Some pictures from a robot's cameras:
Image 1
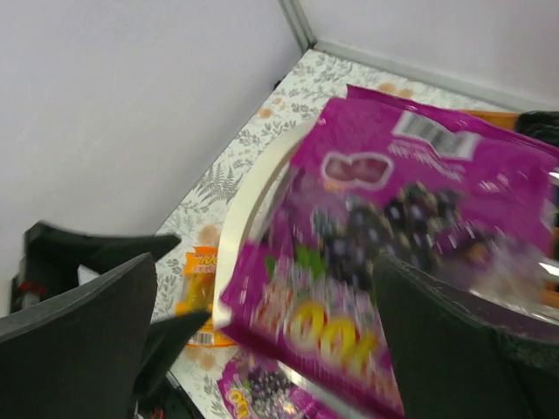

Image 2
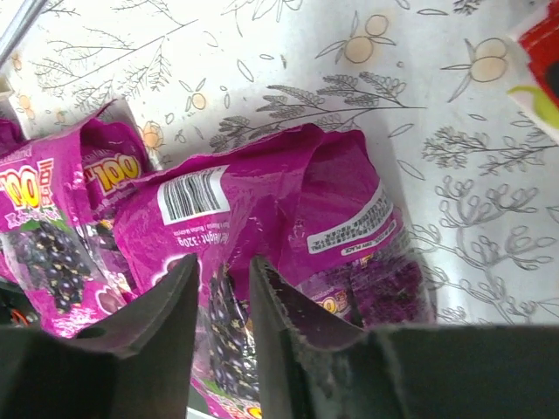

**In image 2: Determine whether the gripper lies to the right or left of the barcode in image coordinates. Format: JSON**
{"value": "right"}

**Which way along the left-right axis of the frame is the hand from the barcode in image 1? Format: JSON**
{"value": "left"}

